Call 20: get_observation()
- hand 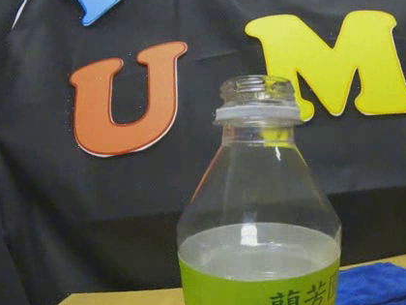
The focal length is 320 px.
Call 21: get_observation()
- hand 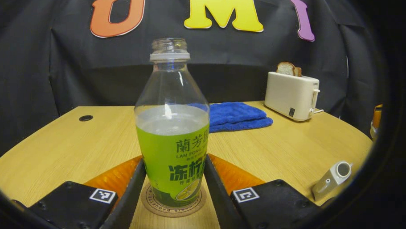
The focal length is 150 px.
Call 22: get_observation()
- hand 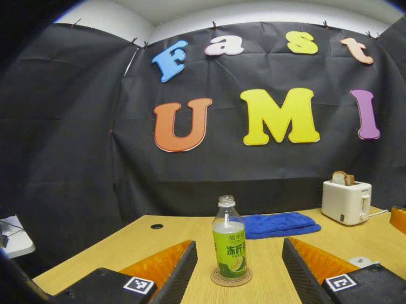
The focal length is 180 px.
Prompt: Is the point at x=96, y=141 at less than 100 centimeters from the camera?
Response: Yes.

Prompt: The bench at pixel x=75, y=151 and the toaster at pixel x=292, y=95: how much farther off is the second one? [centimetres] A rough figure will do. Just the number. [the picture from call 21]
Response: 19

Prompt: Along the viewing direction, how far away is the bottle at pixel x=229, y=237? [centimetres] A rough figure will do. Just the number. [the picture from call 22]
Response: 25

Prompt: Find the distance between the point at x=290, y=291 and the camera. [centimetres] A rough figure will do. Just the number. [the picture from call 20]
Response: 8

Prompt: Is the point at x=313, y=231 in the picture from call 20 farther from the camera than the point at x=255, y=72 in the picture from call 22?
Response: No.

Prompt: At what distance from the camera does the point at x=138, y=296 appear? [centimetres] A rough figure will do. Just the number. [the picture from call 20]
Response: 55

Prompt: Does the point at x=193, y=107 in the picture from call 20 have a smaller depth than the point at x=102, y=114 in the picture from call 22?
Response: Yes.

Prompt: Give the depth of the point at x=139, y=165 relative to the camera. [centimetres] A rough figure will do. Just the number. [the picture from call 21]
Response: 11

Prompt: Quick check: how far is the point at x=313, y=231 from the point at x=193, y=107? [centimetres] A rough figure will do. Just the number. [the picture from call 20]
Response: 55

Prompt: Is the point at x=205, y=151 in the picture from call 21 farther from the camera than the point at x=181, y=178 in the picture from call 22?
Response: No.

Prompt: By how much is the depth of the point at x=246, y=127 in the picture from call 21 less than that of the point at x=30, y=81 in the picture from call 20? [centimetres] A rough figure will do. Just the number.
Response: 37

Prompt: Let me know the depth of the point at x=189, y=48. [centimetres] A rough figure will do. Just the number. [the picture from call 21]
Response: 45

